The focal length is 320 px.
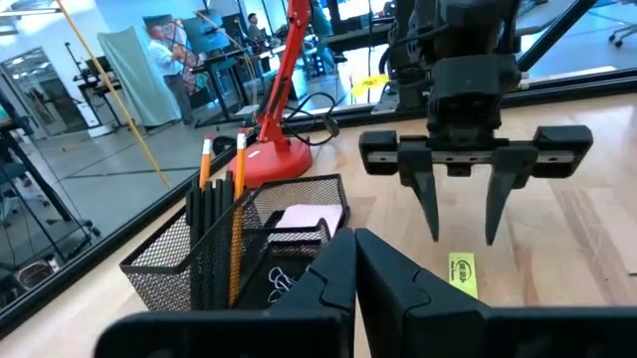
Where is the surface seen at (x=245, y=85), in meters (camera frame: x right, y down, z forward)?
(-1.018, -1.323, 4.319)

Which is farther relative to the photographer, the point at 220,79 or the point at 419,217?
the point at 220,79

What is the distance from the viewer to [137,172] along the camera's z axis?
3590mm

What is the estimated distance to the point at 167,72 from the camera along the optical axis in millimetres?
4669

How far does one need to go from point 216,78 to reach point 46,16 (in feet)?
7.261

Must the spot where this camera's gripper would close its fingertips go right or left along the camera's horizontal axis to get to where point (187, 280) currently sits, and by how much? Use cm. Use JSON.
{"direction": "left", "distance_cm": 10.1}

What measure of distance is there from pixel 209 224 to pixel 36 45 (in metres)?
5.374

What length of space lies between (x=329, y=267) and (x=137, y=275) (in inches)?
7.46

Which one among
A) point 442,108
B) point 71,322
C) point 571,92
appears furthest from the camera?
point 571,92

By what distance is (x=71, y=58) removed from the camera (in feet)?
13.962

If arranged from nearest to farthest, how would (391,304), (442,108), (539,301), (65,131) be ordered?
(391,304)
(539,301)
(442,108)
(65,131)

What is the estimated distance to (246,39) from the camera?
4.117 meters

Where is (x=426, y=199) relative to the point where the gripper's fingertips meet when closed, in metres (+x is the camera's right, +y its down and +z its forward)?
(0.078, -0.006, 0.159)

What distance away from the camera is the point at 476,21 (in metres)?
0.255

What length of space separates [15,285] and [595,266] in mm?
2466

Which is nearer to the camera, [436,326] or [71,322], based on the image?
[436,326]

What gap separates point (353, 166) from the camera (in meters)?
0.510

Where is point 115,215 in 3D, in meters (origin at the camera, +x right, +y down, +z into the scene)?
(-1.713, 0.265, 2.669)

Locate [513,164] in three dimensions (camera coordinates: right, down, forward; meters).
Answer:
(0.153, -0.015, 0.256)

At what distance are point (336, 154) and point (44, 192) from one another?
2.925 metres

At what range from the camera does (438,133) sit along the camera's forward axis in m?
0.285

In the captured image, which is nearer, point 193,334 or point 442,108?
point 193,334

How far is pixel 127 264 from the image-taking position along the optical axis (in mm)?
220

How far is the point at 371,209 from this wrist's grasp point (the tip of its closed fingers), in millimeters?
285

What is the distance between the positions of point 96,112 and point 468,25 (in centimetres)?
556.9

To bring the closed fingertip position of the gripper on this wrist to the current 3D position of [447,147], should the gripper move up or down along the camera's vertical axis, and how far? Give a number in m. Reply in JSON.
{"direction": "up", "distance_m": 0.051}

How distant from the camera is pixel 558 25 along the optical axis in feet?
1.617
